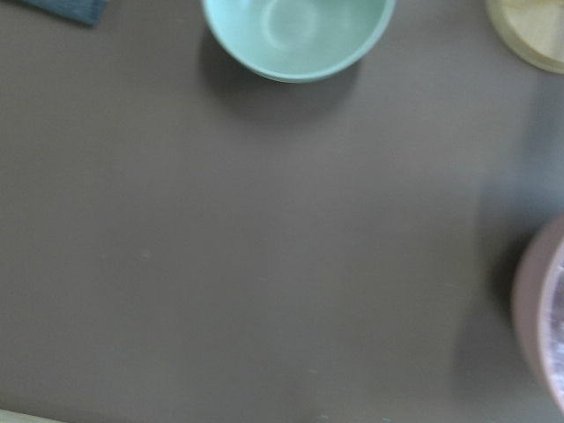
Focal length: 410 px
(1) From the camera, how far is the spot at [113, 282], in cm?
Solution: ~33.9 cm
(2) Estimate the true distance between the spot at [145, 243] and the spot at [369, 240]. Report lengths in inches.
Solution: ~7.3 in
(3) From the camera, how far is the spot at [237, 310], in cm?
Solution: ~33.9 cm
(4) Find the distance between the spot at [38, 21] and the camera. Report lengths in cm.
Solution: ~34.4 cm
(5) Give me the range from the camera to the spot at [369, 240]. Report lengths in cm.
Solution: ~34.0 cm
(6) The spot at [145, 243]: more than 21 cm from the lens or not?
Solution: yes
